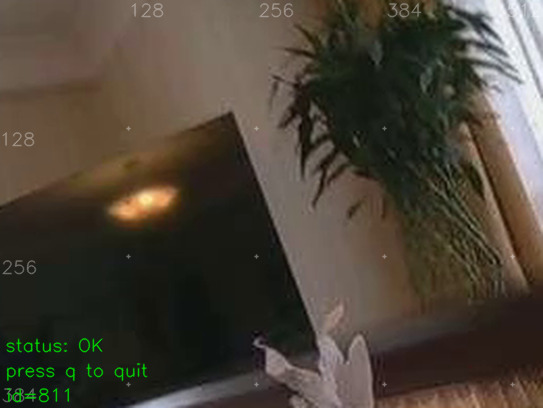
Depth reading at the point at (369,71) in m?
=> 2.32
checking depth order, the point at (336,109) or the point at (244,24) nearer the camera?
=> point at (336,109)
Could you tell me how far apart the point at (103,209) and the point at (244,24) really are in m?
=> 0.96
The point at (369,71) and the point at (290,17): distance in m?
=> 1.18
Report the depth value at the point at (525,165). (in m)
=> 2.96
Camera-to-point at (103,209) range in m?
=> 2.88
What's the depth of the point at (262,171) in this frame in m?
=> 3.13
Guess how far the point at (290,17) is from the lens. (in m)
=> 3.41
